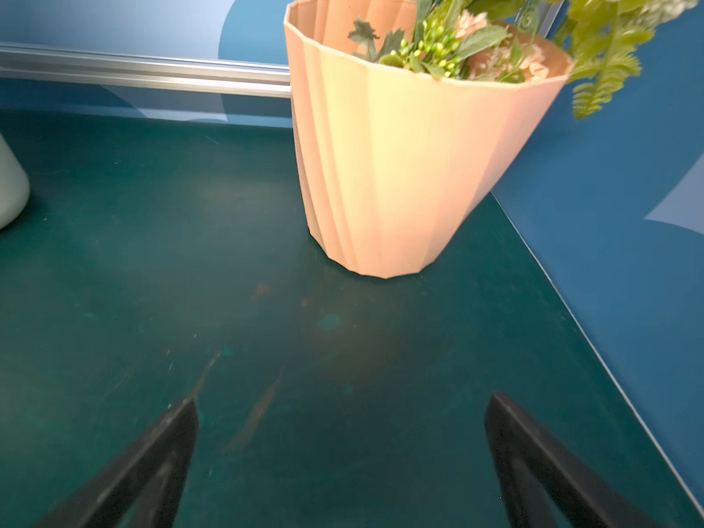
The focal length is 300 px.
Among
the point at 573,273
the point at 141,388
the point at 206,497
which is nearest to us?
the point at 206,497

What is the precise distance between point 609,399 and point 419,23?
298mm

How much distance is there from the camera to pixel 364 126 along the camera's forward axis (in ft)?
0.550

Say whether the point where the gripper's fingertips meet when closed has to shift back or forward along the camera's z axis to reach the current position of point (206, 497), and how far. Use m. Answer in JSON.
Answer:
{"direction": "forward", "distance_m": 0.081}

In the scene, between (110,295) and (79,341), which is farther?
(110,295)

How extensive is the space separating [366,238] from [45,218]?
327 millimetres

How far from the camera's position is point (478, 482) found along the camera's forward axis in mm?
208

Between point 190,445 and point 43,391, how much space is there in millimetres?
188

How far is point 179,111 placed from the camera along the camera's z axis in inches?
16.56

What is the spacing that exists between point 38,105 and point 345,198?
521 millimetres

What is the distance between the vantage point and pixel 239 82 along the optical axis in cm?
35.9

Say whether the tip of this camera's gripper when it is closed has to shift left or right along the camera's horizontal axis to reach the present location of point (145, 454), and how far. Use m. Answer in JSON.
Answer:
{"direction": "left", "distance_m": 0.044}

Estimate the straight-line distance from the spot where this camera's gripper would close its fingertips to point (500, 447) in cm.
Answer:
5.1

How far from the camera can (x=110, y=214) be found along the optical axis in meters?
0.294

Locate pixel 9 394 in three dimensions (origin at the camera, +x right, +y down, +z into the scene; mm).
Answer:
(-230, 82, 188)

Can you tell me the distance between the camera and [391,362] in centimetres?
24.7

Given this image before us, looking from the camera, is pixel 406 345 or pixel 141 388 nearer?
pixel 141 388

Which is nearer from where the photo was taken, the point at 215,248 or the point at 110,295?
the point at 110,295

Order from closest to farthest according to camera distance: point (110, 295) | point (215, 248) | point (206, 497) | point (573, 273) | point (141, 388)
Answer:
1. point (206, 497)
2. point (141, 388)
3. point (110, 295)
4. point (215, 248)
5. point (573, 273)

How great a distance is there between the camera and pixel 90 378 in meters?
0.202

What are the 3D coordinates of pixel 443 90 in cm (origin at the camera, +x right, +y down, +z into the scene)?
(4.5, -8.1, 14.6)

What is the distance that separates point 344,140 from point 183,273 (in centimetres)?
19.3

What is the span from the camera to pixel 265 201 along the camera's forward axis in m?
0.342

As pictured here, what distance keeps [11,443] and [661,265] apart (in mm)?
511

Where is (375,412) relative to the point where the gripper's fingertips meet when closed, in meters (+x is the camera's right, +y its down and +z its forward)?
(0.024, 0.056, 0.125)

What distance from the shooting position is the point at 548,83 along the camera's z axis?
160 millimetres

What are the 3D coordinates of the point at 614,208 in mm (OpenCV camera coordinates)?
(273, -55, 325)
